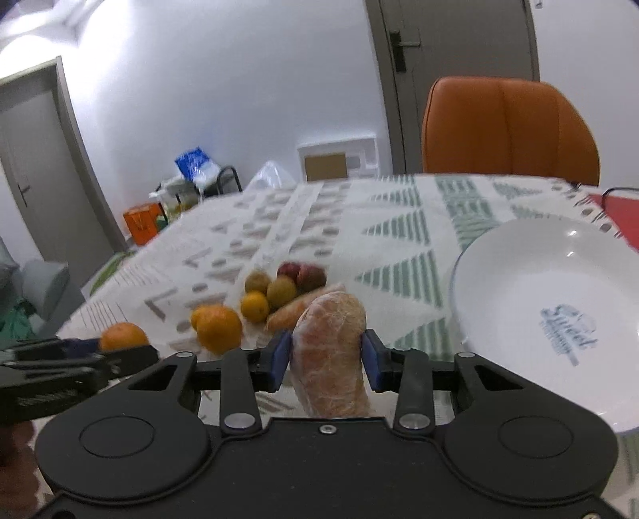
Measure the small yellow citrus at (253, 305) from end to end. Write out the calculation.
True span ≈ 2.7 cm
Endpoints: (251, 292), (258, 323)
Apparent span = √((258 - 251)² + (323 - 292)²) = 32 px
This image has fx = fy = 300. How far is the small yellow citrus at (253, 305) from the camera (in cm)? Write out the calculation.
Depth = focal length · true span / apparent span = 300 · 2.7 / 32 = 25.3 cm
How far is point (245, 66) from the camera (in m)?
1.435
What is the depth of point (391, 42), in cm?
119.8
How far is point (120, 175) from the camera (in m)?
2.098
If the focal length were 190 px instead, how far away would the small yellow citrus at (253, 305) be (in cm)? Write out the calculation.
Depth = focal length · true span / apparent span = 190 · 2.7 / 32 = 16.0 cm
